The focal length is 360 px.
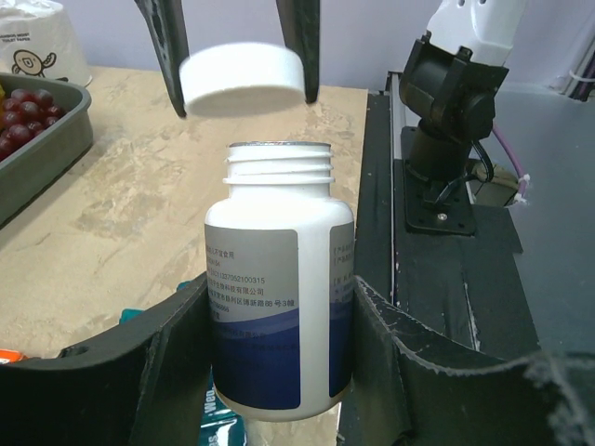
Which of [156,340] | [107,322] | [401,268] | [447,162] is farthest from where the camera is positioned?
[447,162]

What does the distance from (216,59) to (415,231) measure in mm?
312

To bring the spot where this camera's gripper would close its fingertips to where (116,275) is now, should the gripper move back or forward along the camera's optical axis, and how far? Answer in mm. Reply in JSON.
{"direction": "forward", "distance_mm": 186}

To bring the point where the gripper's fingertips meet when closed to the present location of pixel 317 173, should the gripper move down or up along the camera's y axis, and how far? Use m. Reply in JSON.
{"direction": "up", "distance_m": 0.040}

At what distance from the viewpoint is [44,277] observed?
33.0 cm

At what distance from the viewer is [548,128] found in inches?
20.25

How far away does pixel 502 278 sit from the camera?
0.328 metres

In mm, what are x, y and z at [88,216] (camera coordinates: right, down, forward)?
(-231, -10, 387)

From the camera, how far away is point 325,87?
2.021 ft

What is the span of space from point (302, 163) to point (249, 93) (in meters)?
0.024

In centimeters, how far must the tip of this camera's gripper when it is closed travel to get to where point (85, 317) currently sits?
24.0

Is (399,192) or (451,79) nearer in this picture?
(451,79)

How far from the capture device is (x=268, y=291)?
10.4 cm

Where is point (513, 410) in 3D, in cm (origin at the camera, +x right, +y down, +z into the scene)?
(2.4, 2.1, 4.0)

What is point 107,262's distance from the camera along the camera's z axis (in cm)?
34.4

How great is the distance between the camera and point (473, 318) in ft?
0.984

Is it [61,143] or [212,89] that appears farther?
[61,143]

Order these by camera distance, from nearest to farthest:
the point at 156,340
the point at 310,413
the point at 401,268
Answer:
the point at 156,340, the point at 310,413, the point at 401,268

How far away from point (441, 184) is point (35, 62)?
1.984 feet

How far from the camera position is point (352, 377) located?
12.8cm

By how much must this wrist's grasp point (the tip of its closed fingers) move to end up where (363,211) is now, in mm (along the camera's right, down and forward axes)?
(76, -41, 258)

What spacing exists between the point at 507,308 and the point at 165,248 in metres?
0.317

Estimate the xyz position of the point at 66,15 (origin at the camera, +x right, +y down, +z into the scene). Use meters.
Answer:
(-0.367, -0.326, 0.556)

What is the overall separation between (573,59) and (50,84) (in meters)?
0.775

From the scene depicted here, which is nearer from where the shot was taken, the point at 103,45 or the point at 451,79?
the point at 451,79

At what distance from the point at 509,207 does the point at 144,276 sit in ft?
1.260

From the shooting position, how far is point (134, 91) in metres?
0.594
